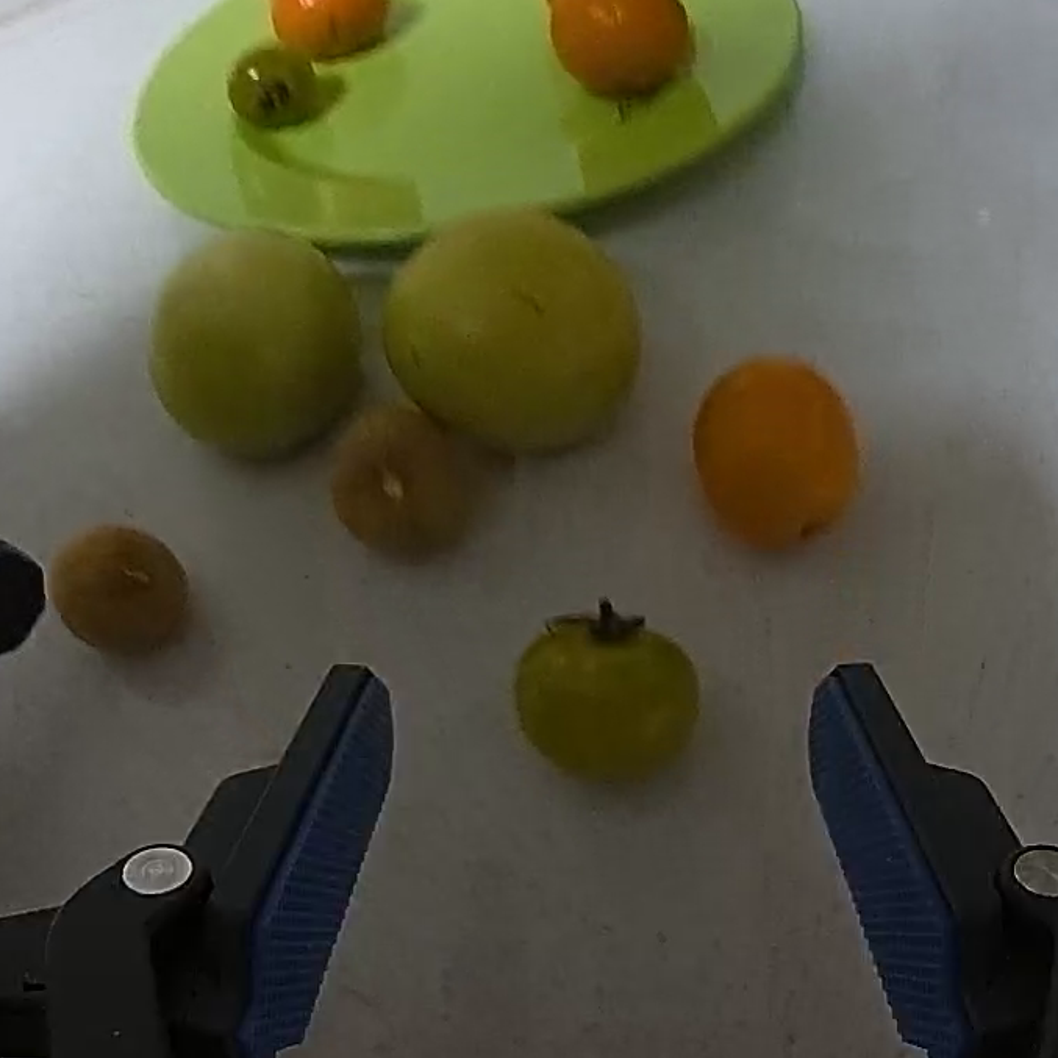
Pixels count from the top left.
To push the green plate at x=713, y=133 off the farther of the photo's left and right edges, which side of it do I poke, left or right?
right
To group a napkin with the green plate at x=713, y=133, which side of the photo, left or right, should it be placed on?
right
